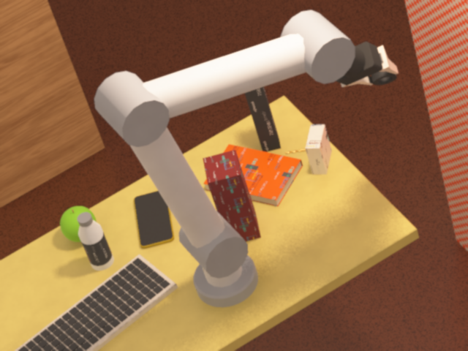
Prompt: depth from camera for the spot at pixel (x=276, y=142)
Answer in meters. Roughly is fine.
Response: 4.2 m.

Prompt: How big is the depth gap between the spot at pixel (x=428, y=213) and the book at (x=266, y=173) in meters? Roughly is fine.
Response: 0.9 m.

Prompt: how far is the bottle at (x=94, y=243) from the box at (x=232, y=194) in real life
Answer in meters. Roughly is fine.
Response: 0.3 m.

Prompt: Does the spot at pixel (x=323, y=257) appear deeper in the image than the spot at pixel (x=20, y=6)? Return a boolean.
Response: False

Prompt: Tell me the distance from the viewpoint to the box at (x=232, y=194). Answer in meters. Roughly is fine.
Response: 3.9 m.

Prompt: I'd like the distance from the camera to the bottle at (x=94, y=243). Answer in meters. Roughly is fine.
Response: 4.0 m.

